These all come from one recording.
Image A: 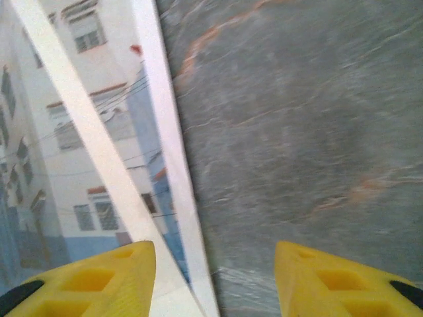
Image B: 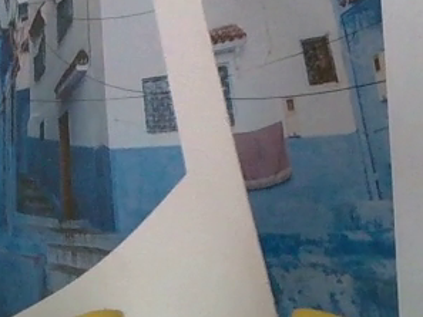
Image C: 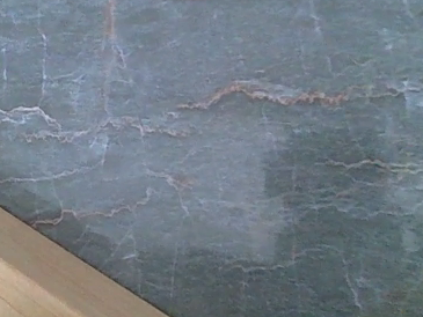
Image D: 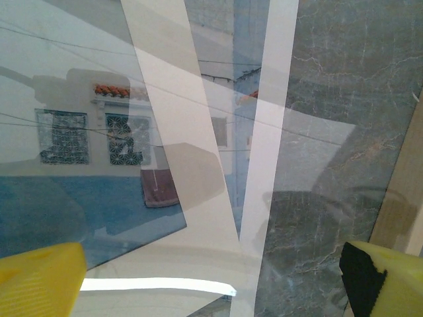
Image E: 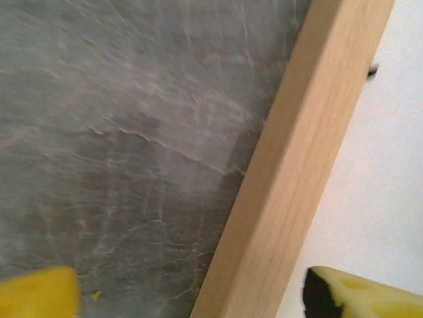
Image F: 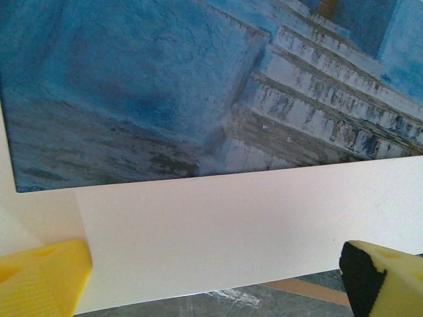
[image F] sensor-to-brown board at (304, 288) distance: 120 millimeters
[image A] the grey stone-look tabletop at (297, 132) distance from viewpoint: 128 millimeters
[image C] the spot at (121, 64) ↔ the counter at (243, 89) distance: 32 millimeters
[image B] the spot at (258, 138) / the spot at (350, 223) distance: 38 millimeters
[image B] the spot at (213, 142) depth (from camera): 181 millimeters
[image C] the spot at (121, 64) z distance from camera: 115 millimeters
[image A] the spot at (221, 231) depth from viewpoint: 152 millimeters
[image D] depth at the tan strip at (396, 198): 187 millimeters
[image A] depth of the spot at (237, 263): 150 millimeters
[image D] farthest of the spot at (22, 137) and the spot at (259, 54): the spot at (259, 54)
